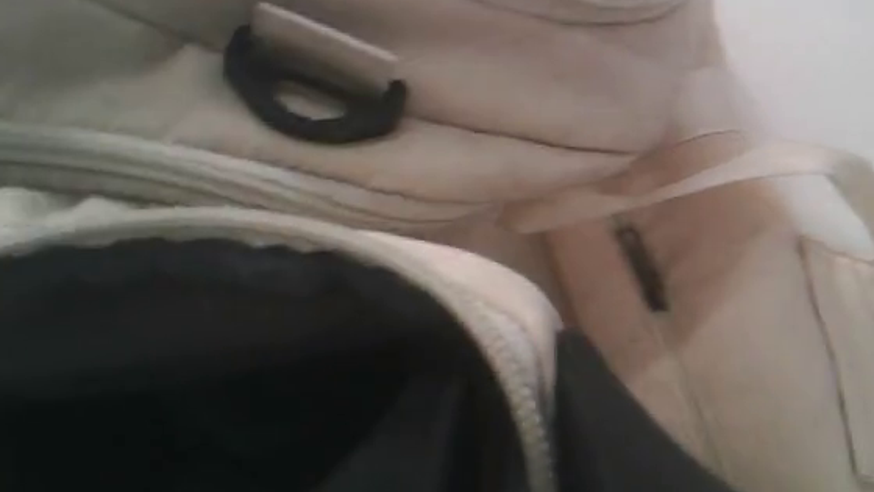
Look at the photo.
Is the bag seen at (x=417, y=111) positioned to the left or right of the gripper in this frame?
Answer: left
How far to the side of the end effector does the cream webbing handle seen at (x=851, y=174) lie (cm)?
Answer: right: 15.0
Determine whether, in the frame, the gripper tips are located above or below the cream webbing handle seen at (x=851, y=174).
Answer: below
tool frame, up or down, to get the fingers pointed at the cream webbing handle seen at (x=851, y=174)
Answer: down
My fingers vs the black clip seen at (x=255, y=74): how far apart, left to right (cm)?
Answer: left: 6.6
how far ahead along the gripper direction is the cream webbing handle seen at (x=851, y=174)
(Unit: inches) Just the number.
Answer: 8.2
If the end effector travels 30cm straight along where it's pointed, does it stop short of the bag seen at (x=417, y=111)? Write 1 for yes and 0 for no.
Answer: 0
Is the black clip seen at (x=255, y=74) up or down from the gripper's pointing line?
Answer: up
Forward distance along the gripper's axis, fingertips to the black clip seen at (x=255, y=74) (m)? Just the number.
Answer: 0.106
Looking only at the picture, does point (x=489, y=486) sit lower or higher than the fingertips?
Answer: lower
